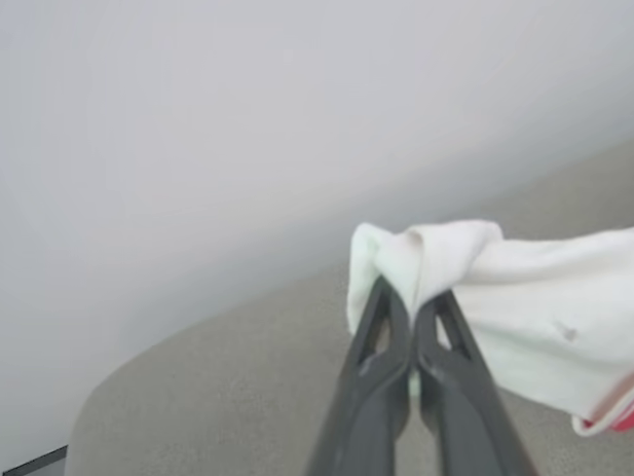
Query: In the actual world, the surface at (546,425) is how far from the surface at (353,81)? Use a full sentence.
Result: Taking depth into account, the surface at (546,425) and the surface at (353,81) are 14.4 in apart.
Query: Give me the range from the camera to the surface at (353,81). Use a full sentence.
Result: The surface at (353,81) lies at roughly 20.4 in from the camera.
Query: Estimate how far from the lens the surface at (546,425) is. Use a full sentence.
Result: Along the camera's viewing axis, the surface at (546,425) is 13.9 in out.
